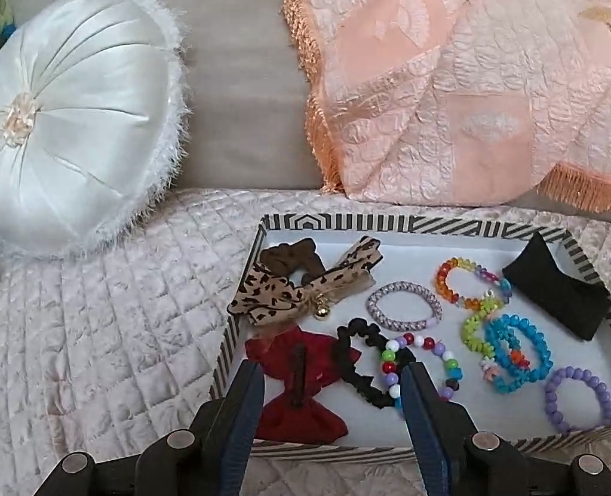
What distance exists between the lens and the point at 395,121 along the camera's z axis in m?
0.394

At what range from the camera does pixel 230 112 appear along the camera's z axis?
1.553ft

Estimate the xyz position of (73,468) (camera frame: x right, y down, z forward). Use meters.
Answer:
(-0.055, 0.048, 0.061)

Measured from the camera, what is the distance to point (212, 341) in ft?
0.971

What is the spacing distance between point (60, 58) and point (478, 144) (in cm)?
51.2

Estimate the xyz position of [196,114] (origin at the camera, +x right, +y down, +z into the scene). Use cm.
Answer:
(-15.3, -18.7, 47.7)

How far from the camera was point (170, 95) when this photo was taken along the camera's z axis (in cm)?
38.3

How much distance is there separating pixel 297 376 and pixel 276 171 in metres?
0.338

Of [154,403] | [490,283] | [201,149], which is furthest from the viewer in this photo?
[201,149]

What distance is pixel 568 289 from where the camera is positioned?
25.8cm

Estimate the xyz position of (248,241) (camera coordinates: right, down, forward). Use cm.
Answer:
(-6.3, -0.8, 40.1)

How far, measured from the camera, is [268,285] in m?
0.258

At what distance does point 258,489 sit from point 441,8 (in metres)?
0.485

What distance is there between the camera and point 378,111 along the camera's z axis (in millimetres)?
398

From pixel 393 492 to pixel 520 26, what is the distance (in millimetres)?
495

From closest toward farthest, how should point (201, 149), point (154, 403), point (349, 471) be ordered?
point (349, 471), point (154, 403), point (201, 149)

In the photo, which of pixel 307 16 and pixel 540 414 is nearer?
pixel 540 414

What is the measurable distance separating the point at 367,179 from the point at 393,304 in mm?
200

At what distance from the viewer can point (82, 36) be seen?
0.326m

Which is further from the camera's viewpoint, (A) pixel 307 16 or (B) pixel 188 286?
(A) pixel 307 16

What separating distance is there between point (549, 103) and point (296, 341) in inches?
14.85

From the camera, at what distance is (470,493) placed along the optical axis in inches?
2.30

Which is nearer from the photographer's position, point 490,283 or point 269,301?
point 269,301
